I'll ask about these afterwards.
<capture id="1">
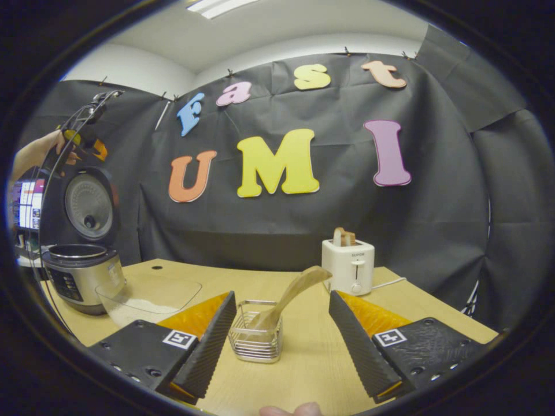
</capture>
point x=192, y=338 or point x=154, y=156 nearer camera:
point x=192, y=338
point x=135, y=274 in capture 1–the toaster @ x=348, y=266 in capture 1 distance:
849 millimetres
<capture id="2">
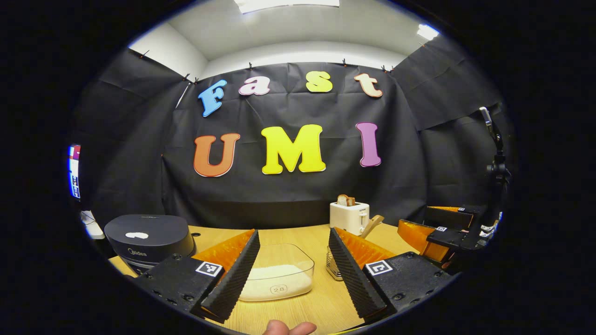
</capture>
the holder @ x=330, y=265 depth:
288 millimetres
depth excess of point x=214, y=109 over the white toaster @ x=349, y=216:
279 millimetres
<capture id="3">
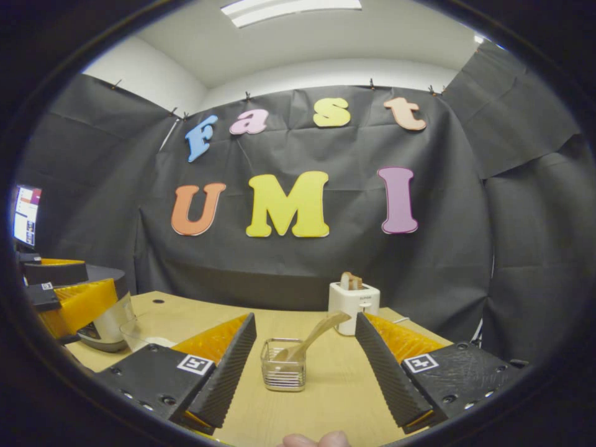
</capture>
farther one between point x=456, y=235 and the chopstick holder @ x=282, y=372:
point x=456, y=235
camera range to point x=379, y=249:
732 millimetres
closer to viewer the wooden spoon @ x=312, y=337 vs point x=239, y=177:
the wooden spoon @ x=312, y=337
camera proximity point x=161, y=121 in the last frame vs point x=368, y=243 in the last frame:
point x=368, y=243 in the last frame
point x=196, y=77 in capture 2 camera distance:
872 millimetres
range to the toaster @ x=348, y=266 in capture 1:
446 millimetres
